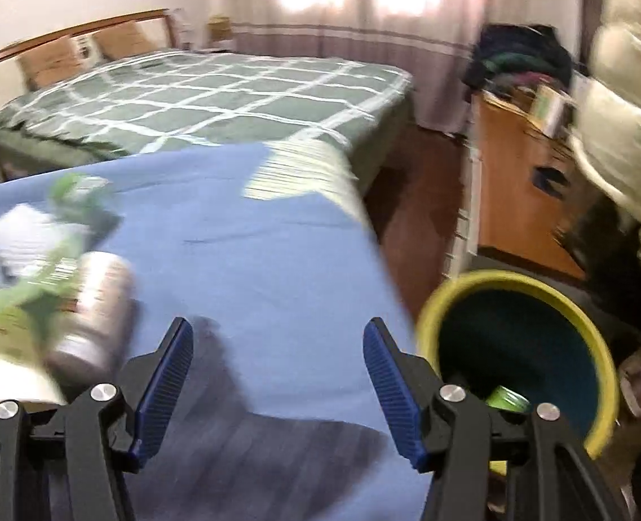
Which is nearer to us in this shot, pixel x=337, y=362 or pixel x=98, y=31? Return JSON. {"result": "pixel x=337, y=362"}
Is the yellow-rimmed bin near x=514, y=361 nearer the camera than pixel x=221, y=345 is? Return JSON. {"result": false}
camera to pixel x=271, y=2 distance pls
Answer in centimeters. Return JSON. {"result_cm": 253}
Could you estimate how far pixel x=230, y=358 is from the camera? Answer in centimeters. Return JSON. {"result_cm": 21}
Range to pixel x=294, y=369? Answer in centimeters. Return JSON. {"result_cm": 21}
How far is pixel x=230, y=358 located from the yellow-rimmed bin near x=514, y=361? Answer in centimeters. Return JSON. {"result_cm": 36}
